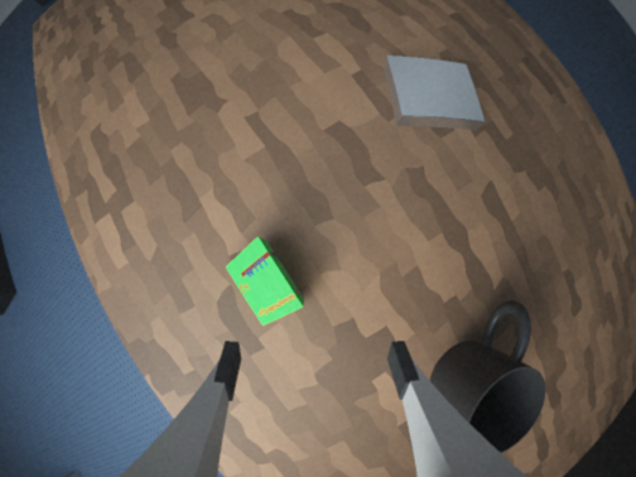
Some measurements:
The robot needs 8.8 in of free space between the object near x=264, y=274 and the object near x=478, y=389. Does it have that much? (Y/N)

N

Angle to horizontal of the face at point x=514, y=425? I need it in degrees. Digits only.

90

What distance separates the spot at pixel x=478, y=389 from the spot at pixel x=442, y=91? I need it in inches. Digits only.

9.1

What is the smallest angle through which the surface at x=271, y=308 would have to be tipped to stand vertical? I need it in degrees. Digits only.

50

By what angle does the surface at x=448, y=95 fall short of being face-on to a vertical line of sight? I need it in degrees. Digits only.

0

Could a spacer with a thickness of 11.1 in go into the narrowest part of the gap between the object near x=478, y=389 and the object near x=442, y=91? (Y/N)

N

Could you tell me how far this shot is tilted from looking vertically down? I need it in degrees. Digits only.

4

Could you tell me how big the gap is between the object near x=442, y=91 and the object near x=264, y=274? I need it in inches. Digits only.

5.8

